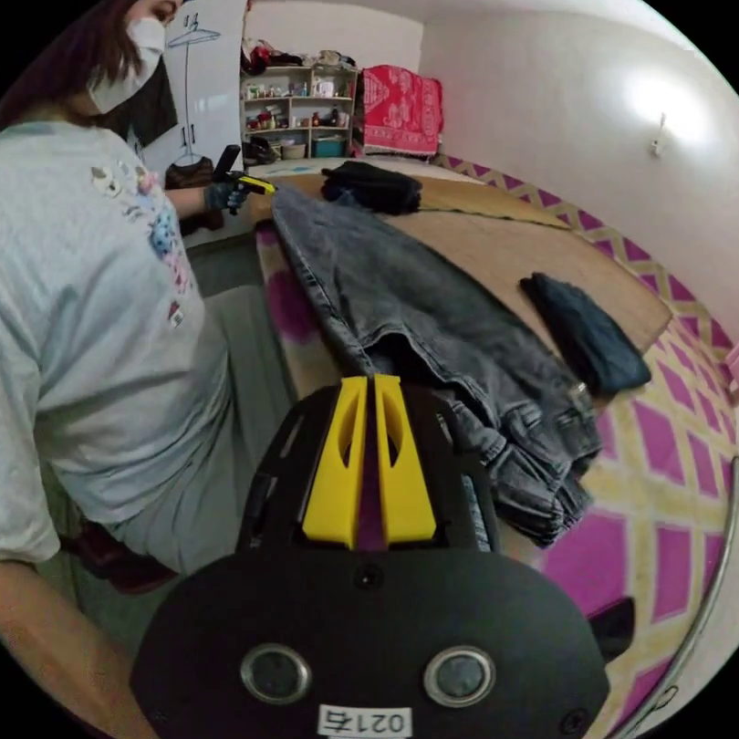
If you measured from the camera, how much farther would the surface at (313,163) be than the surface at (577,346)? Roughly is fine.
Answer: 136 centimeters
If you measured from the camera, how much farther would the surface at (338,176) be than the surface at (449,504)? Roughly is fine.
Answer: 75 centimeters
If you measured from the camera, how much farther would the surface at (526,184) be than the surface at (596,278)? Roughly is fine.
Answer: 75 centimeters
